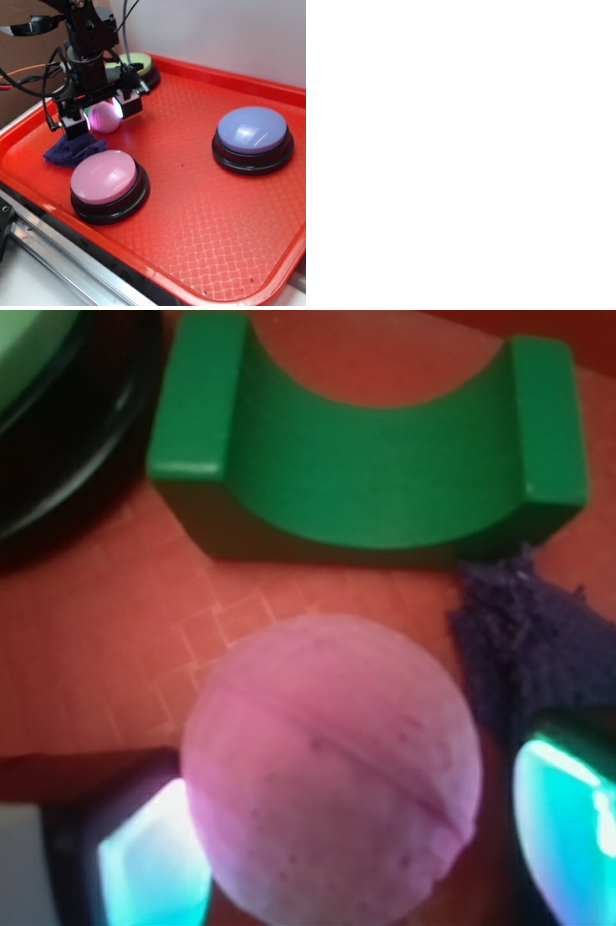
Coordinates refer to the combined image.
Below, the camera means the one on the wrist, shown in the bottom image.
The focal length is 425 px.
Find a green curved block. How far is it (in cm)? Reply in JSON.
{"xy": [372, 451], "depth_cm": 7.5}
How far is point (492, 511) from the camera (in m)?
0.064
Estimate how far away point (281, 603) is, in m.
0.082
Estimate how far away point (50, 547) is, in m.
0.082
